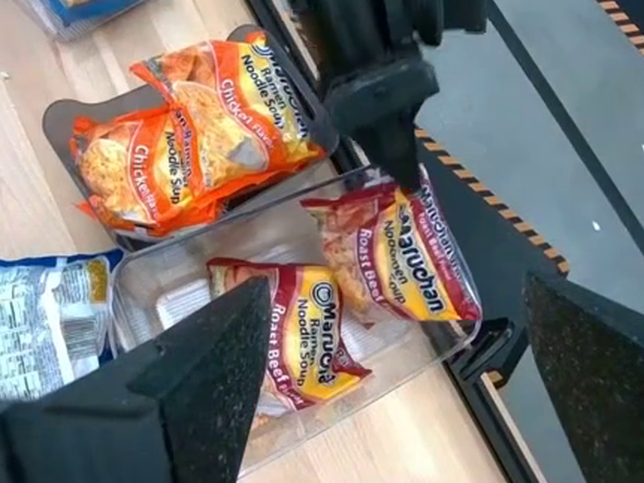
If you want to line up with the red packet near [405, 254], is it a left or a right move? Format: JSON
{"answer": "right"}

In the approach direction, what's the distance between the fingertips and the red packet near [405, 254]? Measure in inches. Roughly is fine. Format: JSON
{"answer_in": 8}

